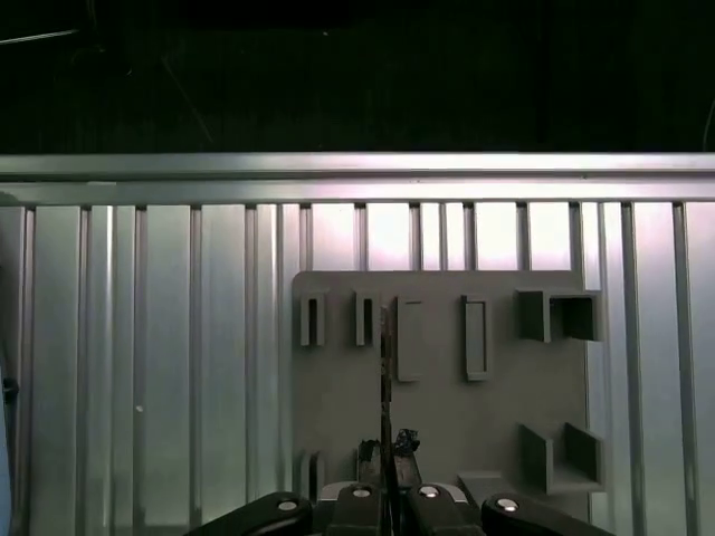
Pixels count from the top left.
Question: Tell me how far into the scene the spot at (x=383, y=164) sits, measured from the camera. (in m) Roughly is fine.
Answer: Seen from the camera, the spot at (x=383, y=164) lies at a depth of 0.32 m.

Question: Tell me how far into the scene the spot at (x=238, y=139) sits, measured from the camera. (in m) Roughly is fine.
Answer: Seen from the camera, the spot at (x=238, y=139) lies at a depth of 1.14 m.

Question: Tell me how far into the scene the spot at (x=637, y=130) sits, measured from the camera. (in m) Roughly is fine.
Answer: Seen from the camera, the spot at (x=637, y=130) lies at a depth of 1.19 m.

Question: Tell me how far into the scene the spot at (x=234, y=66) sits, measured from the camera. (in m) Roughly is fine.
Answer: Seen from the camera, the spot at (x=234, y=66) lies at a depth of 1.15 m.

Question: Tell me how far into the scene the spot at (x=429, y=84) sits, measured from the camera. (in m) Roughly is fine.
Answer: Seen from the camera, the spot at (x=429, y=84) lies at a depth of 1.16 m.

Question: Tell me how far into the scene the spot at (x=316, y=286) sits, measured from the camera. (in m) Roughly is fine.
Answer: Seen from the camera, the spot at (x=316, y=286) lies at a depth of 0.31 m.

